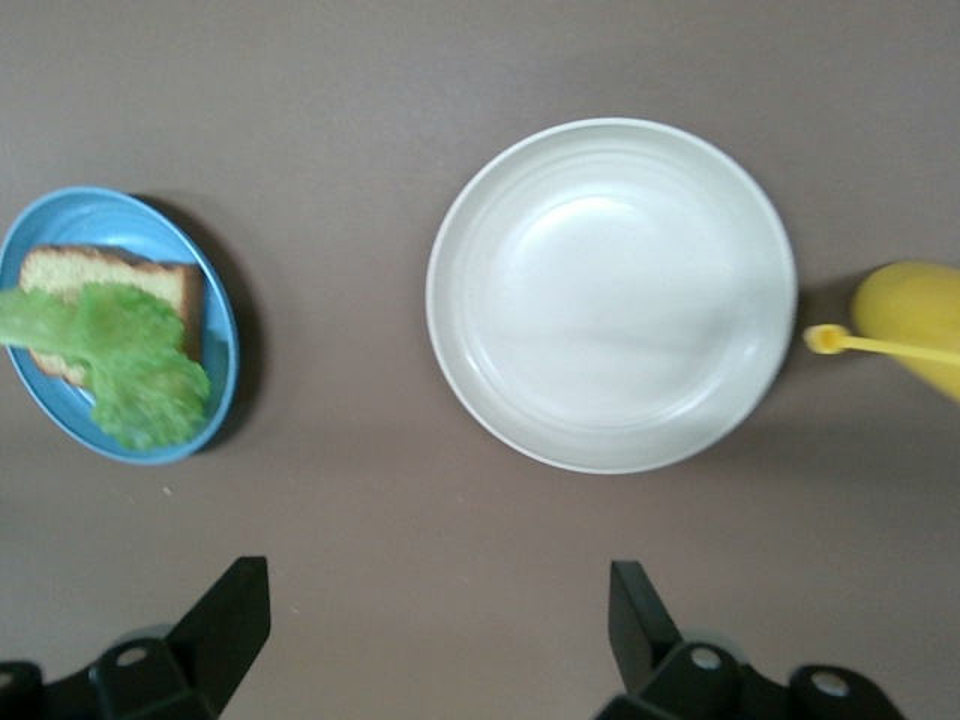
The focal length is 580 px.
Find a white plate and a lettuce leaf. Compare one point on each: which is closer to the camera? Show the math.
White plate: at (611, 278), depth ≈ 33.3 cm
Lettuce leaf: at (122, 333), depth ≈ 39.3 cm
Comparison: 33.3 < 39.3
Closer to the camera: white plate
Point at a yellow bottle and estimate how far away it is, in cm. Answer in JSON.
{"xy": [908, 303], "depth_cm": 25.1}
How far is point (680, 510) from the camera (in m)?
0.367
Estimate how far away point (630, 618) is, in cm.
12.7
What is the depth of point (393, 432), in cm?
40.1
